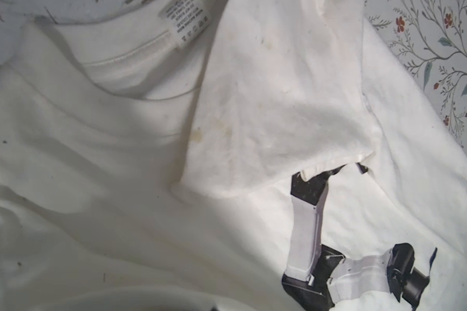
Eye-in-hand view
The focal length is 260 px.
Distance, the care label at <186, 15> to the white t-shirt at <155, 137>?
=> Around 7.7 cm.
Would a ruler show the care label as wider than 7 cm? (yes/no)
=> No.
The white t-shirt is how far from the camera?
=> The white t-shirt sits about 16.5 cm away.
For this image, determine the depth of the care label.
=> Estimated at 16.9 cm.
